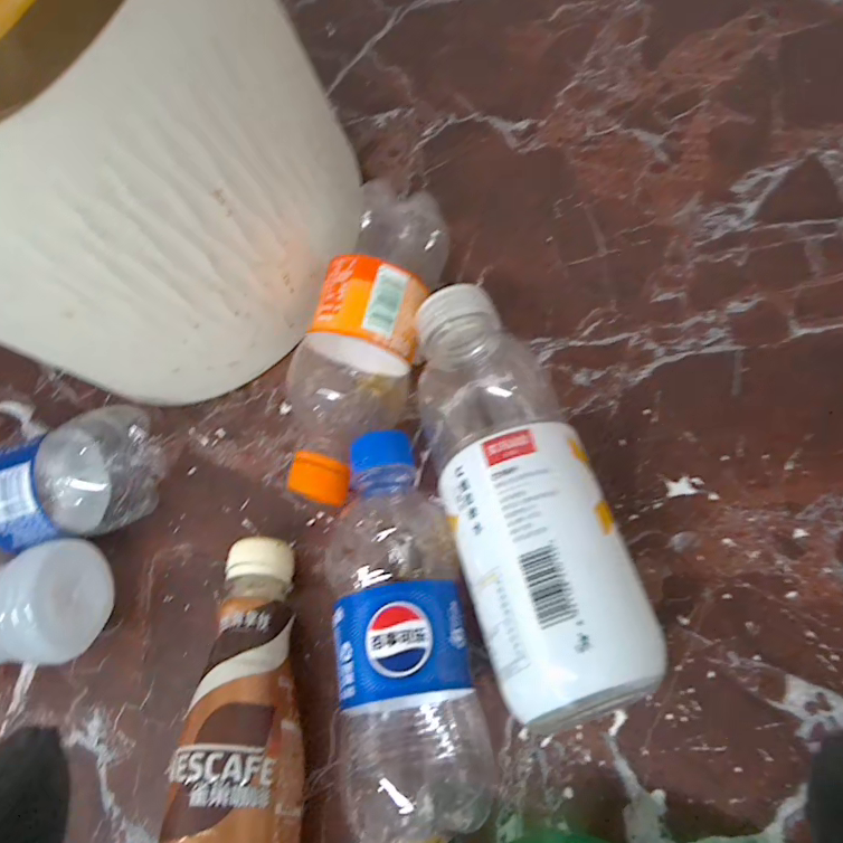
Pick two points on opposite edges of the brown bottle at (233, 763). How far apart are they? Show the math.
Physical size ~ 5.6 cm
Opposite edges: (172, 758), (304, 770)
Apparent size = sqrt((304 - 172)**2 + (770 - 758)**2) = 133 px
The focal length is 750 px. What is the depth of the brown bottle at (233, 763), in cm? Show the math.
Depth = focal length * physical size / apparent size = 750 * 5.6 / 133 = 31.6 cm
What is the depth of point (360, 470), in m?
0.358
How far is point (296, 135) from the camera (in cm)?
37.9
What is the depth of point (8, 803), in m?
0.083
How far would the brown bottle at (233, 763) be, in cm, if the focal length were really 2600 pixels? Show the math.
Depth = focal length * physical size / apparent size = 2600 * 5.6 / 133 = 109.5 cm
